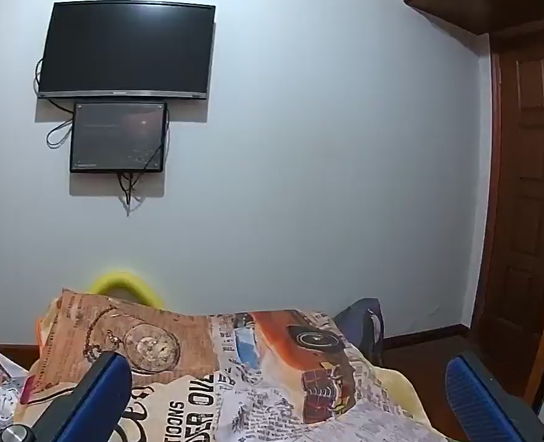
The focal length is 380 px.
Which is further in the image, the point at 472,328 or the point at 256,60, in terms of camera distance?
the point at 472,328

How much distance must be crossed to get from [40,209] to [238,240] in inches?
35.48

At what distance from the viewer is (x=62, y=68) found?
1.279 metres

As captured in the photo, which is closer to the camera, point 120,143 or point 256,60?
point 120,143

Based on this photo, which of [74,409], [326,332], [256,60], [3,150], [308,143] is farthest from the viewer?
[308,143]

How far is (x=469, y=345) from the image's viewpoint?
6.725ft

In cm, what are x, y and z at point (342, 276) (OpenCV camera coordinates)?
(35.9, 27.8, 188.0)

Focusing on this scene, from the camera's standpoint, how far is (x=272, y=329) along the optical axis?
37.80 inches

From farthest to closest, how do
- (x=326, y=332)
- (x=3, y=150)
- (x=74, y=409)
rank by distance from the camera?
(x=3, y=150)
(x=326, y=332)
(x=74, y=409)

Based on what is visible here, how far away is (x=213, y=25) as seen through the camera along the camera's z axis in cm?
146.2

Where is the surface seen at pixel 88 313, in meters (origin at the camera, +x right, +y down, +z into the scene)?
(-0.424, 0.205, 0.774)

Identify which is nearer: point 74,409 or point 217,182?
point 74,409

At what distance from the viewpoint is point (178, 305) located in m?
1.623

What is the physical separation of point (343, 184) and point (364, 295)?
1.988 ft

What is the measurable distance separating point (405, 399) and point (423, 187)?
1524 millimetres

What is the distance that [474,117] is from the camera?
2.076m

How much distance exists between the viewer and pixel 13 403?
0.570 m

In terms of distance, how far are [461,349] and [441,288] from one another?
415mm

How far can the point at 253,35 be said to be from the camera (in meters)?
1.591

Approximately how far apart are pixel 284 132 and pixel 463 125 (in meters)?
1.181

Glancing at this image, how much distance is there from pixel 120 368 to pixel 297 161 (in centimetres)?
166.5

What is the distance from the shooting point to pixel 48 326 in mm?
757

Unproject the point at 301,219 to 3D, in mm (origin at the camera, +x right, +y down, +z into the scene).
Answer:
(139, -9, 1767)
